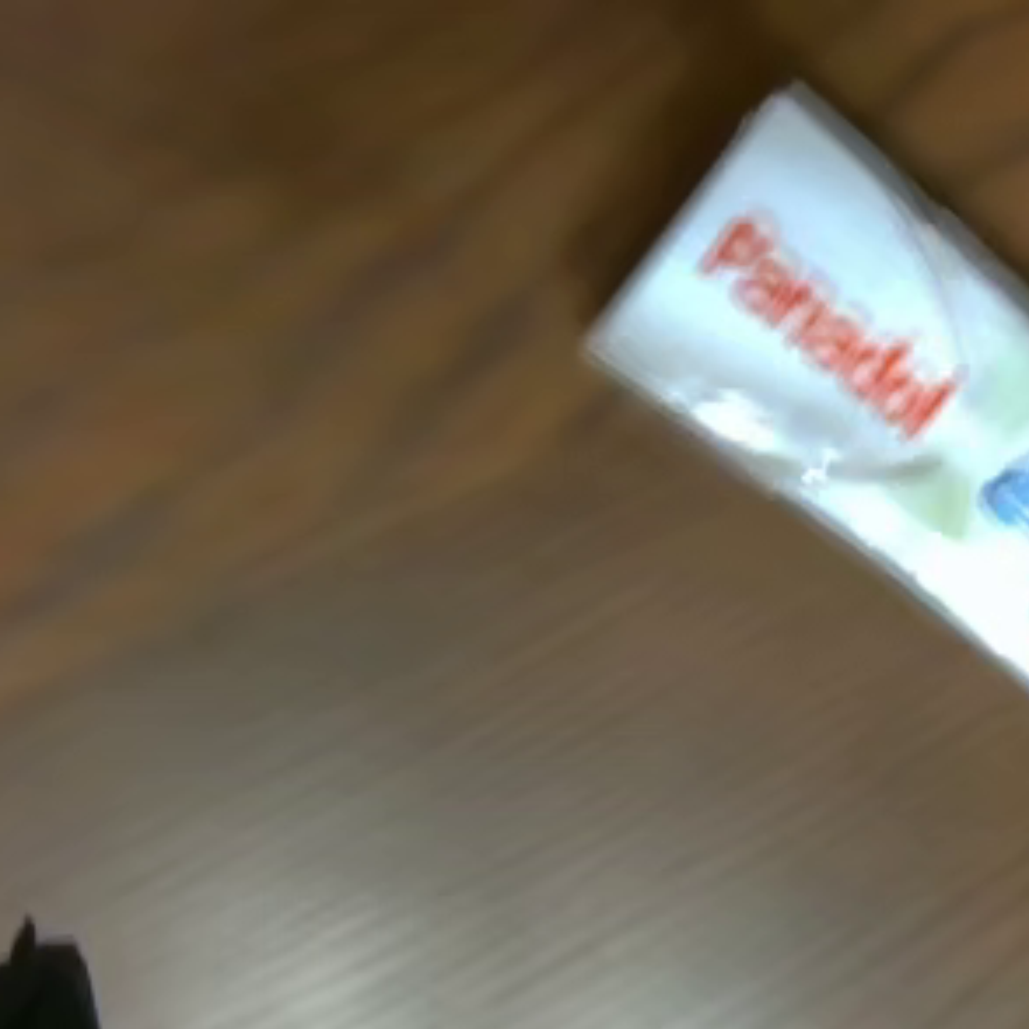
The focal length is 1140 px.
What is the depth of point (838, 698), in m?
0.23
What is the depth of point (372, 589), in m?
0.21
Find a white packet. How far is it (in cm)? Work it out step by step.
Pixel: (820, 327)
Edge pixels: (845, 536), (1026, 296)
Apparent size = sqrt((1026 - 845)^2 + (536 - 296)^2) = 301 px
True size ≈ 5.2 cm
Depth = focal length * true size / apparent size = 1140 * 5.2 / 301 = 19.7 cm
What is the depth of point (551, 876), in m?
0.23
